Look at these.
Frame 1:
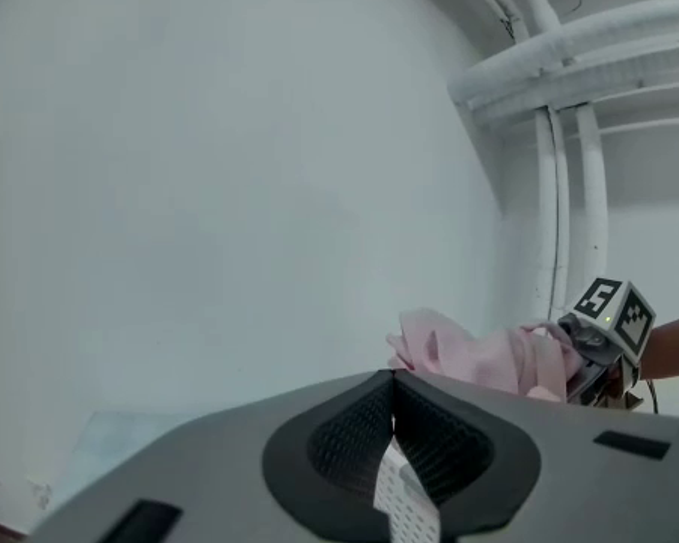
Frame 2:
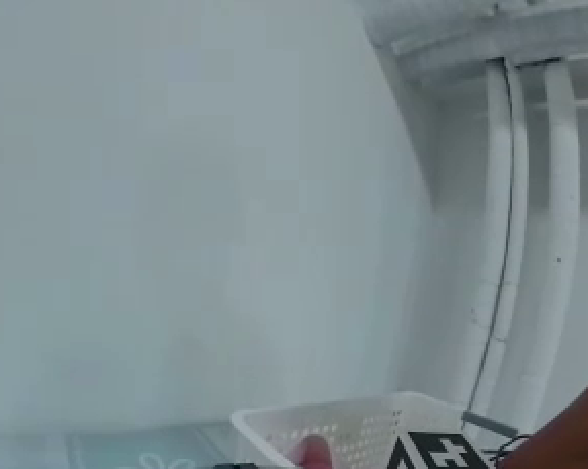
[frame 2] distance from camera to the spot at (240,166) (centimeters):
68.5
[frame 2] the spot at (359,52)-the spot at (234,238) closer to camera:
spot at (234,238)
